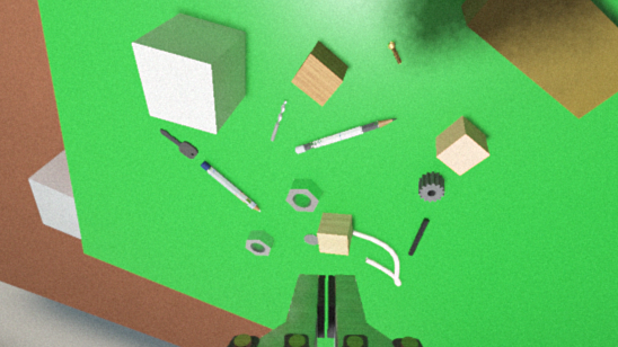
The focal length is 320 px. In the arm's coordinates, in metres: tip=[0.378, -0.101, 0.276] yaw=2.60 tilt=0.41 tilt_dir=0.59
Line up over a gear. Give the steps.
Gear: pixel (431, 186)
Where the gripper would land: (379, 53)
Error right in the image ~ 0.074 m
Error up in the image ~ -0.123 m
Image right, in the arm's axes = (cos(yaw), sin(yaw)) = (cos(2.60), sin(2.60)) = (-0.857, 0.516)
Image up, in the arm's axes = (-sin(yaw), cos(yaw)) = (-0.516, -0.857)
Move = error right * image right + error up * image up = 0.074 * (-0.857, 0.516) + (-0.123) * (-0.516, -0.857) = (0.000, 0.144) m
New position = tip + move = (0.378, -0.101) + (0.000, 0.144) = (0.378, 0.043) m
Distance to move = sqrt(0.000**2 + 0.144**2) = 0.144 m
Lined up before the move (within 0.02 m)? 0.144 >= 0.02, so no
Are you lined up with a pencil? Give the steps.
Pencil: pixel (343, 135)
Where the gripper would land: (379, 53)
Error right in the image ~ -0.026 m
Error up in the image ~ -0.082 m
Image right, in the arm's axes = (cos(yaw), sin(yaw)) = (cos(2.60), sin(2.60)) = (-0.857, 0.516)
Image up, in the arm's axes = (-sin(yaw), cos(yaw)) = (-0.516, -0.857)
Move = error right * image right + error up * image up = -0.026 * (-0.857, 0.516) + (-0.082) * (-0.516, -0.857) = (0.065, 0.057) m
New position = tip + move = (0.378, -0.101) + (0.065, 0.057) = (0.443, -0.044) m
Distance to move = sqrt(0.065**2 + 0.057**2) = 0.086 m
Lined up (within 0.02 m)? 0.086 >= 0.02, so no
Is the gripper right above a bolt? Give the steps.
Bolt: pixel (395, 52)
Where the gripper would land: (379, 53)
Error right in the image ~ 0.013 m
Error up in the image ~ 0.003 m
Image right, in the arm's axes = (cos(yaw), sin(yaw)) = (cos(2.60), sin(2.60)) = (-0.857, 0.516)
Image up, in the arm's axes = (-sin(yaw), cos(yaw)) = (-0.516, -0.857)
Move = error right * image right + error up * image up = 0.013 * (-0.857, 0.516) + 0.003 * (-0.516, -0.857) = (-0.013, 0.004) m
New position = tip + move = (0.378, -0.101) + (-0.013, 0.004) = (0.365, -0.097) m
Distance to move = sqrt((-0.013)**2 + 0.004**2) = 0.014 m
Lined up (within 0.02 m)? 0.014 < 0.02, so yes
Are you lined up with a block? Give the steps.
Block: pixel (320, 73)
Where the gripper would land: (379, 53)
Error right in the image ~ -0.046 m
Error up in the image ~ -0.009 m
Image right, in the arm's axes = (cos(yaw), sin(yaw)) = (cos(2.60), sin(2.60)) = (-0.857, 0.516)
Image up, in the arm's axes = (-sin(yaw), cos(yaw)) = (-0.516, -0.857)
Move = error right * image right + error up * image up = -0.046 * (-0.857, 0.516) + (-0.009) * (-0.516, -0.857) = (0.044, -0.016) m
New position = tip + move = (0.378, -0.101) + (0.044, -0.016) = (0.422, -0.117) m
Distance to move = sqrt(0.044**2 + (-0.016)**2) = 0.047 m
Lined up (within 0.02 m)? 0.047 >= 0.02, so no
